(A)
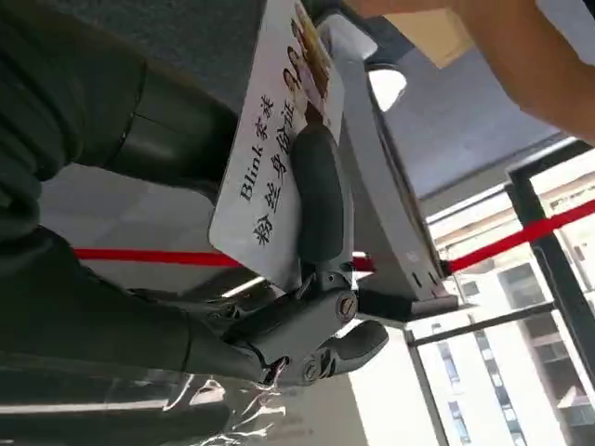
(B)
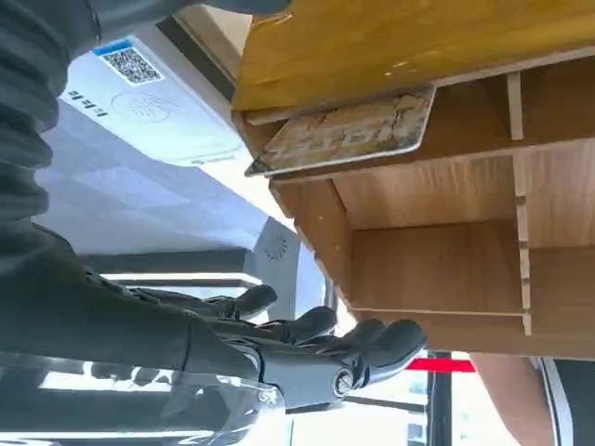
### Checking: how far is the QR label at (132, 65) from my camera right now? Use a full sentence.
Seen from the camera, the QR label at (132, 65) lies at a depth of 0.20 metres.

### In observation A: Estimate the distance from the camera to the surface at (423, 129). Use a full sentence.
From the lens, the surface at (423, 129) is about 2.45 metres away.

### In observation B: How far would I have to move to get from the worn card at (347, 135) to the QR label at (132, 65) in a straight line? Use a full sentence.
The straight-line distance between the worn card at (347, 135) and the QR label at (132, 65) is 0.13 metres.

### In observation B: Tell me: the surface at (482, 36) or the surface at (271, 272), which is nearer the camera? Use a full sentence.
Of the surface at (482, 36) and the surface at (271, 272), the one in front from the camera's view is the surface at (482, 36).

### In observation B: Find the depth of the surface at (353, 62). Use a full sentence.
The surface at (353, 62) lies at roughly 0.14 metres from the camera.

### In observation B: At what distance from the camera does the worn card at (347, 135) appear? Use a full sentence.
From the lens, the worn card at (347, 135) is about 0.12 metres away.

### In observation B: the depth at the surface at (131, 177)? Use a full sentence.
Looking through the camera, the surface at (131, 177) is about 2.39 metres away.

